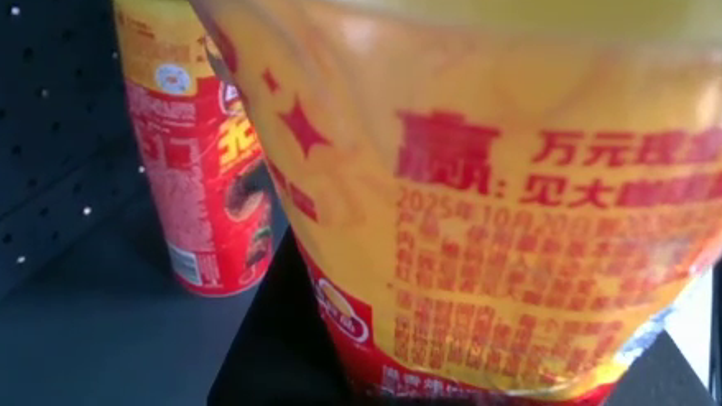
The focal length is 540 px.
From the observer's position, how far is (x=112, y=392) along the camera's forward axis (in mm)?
275

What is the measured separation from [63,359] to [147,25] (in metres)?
0.178

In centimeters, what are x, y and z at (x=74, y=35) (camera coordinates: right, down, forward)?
(-14.3, -8.4, 27.0)

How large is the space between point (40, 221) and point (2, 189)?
32 millimetres

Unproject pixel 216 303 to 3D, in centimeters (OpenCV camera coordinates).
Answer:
(-8.4, 5.8, 32.3)

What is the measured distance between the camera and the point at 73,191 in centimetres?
31.0

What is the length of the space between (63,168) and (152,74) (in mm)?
111

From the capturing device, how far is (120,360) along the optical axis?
11.28 inches

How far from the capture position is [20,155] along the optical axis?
0.269 m

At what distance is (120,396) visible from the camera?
0.274 m

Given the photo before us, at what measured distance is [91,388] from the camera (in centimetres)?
27.4

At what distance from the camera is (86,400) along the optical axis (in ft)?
0.883

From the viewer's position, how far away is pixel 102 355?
0.286 m

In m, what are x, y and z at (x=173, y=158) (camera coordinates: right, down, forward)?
(-0.085, -0.020, 0.247)

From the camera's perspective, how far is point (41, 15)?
0.250m

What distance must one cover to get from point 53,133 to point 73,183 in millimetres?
35
